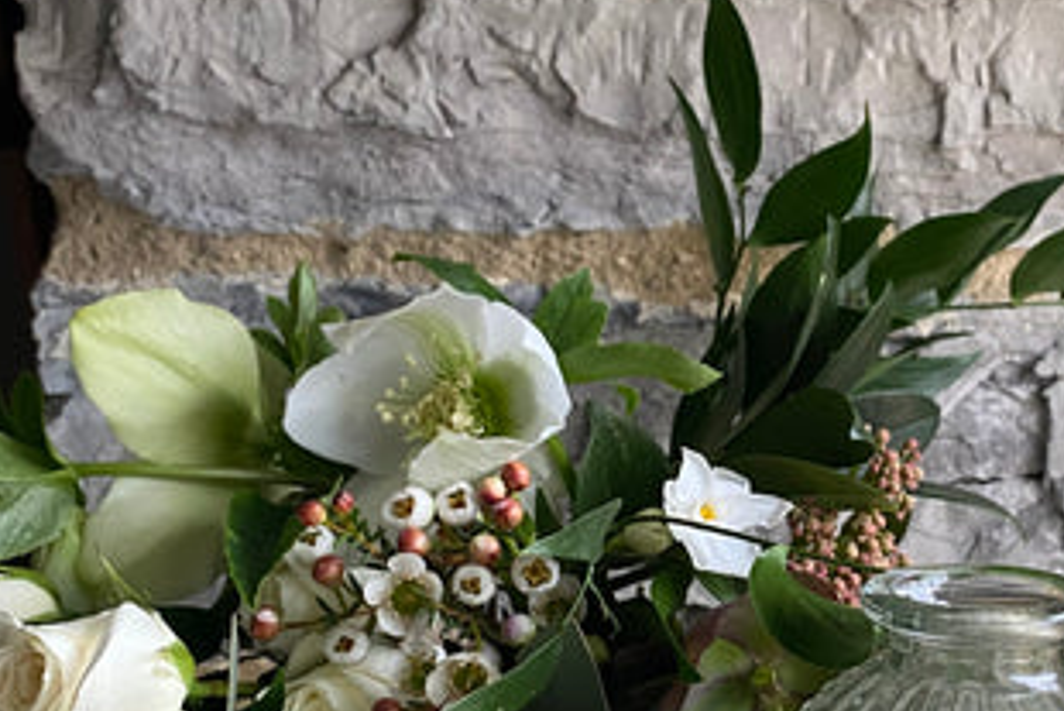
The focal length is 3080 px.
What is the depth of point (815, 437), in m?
0.672
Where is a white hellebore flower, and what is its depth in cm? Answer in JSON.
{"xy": [430, 393], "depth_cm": 64.0}
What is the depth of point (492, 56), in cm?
86.4
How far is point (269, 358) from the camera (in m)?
0.672
